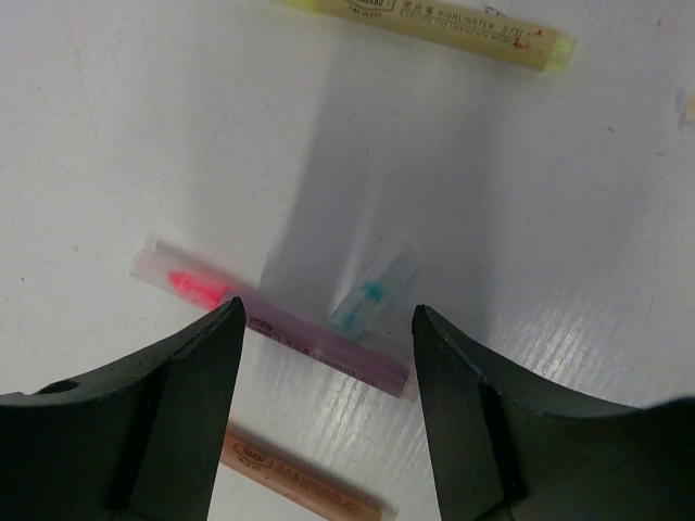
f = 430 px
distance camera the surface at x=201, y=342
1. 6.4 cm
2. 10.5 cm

2.

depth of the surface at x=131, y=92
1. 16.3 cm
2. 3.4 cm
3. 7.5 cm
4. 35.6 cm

1.

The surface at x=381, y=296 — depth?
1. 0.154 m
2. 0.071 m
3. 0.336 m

1.

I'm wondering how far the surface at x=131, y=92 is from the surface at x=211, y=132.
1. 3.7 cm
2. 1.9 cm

1.

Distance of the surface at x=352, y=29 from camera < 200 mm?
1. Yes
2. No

1.

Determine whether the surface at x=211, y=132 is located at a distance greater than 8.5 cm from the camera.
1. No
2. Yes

2.

